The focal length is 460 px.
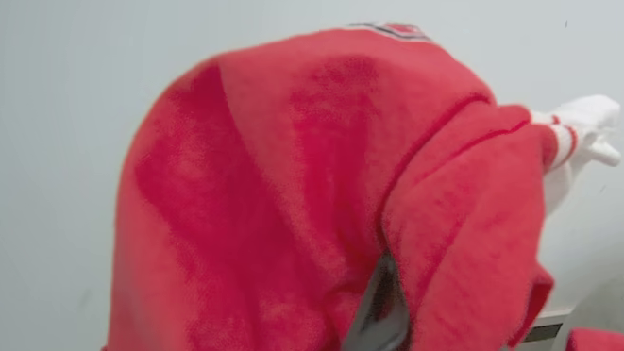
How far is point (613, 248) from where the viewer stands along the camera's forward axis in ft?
2.572

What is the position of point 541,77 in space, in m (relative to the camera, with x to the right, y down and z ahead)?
(0.322, -0.141, 0.615)

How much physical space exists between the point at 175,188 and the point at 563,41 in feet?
2.113

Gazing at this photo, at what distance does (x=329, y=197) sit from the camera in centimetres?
10.0

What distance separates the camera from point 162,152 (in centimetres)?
11.1

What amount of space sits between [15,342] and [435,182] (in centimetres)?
71.7

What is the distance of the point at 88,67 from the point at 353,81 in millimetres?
498

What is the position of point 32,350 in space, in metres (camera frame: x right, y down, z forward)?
(-0.360, 0.230, 0.649)

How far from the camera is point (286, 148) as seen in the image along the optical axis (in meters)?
0.100

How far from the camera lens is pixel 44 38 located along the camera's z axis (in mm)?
515

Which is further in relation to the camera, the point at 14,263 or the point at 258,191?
the point at 14,263

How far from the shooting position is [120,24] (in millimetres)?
519

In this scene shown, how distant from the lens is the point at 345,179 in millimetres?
99

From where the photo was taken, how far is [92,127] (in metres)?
0.554

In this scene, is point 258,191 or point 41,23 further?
point 41,23

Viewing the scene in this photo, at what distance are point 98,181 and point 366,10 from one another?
0.362 metres

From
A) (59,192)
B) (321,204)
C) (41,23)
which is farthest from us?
(59,192)

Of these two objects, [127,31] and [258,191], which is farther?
[127,31]

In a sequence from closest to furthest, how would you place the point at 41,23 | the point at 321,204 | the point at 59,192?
the point at 321,204
the point at 41,23
the point at 59,192

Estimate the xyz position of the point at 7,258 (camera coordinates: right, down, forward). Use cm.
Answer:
(-34.8, 9.8, 59.5)

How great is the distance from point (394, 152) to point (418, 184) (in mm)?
10

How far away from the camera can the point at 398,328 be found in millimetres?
74

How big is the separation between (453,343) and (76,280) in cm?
64.3
